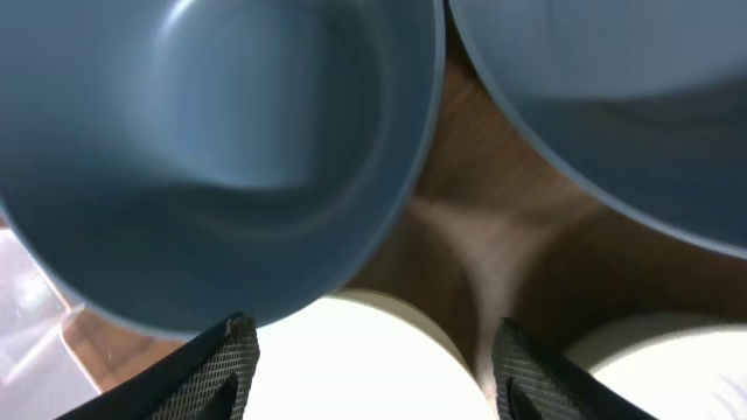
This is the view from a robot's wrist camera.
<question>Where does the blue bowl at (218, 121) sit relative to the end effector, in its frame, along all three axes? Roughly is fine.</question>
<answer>left 7 cm, up 3 cm, forward 11 cm</answer>
